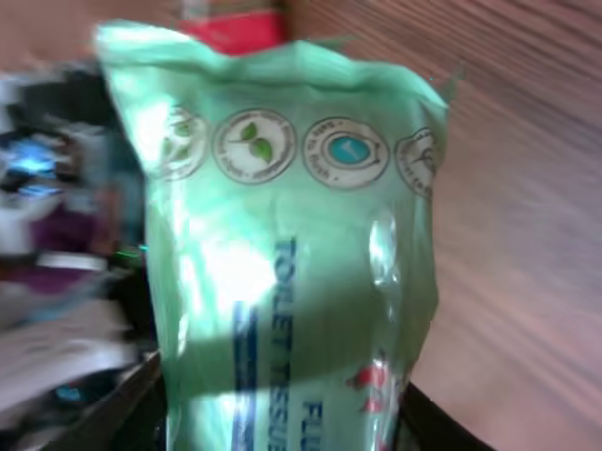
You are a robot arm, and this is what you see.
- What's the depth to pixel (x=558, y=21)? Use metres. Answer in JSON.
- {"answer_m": 0.147}
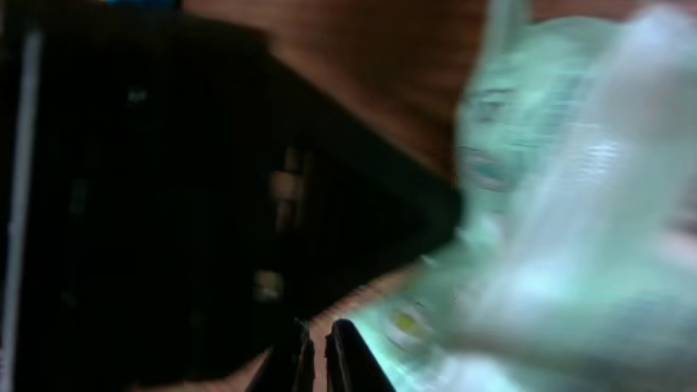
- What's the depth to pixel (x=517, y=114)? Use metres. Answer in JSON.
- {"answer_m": 0.127}
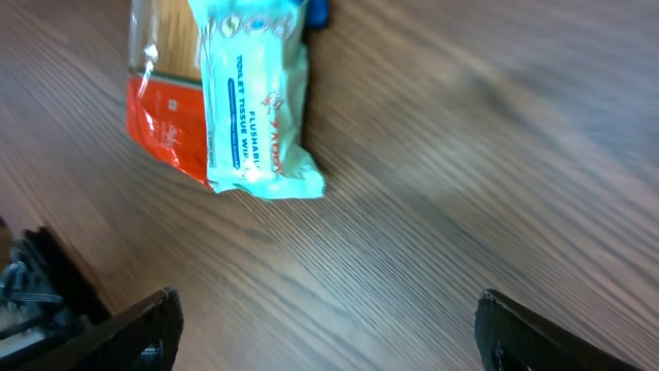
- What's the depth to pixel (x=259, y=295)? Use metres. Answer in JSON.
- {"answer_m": 0.250}
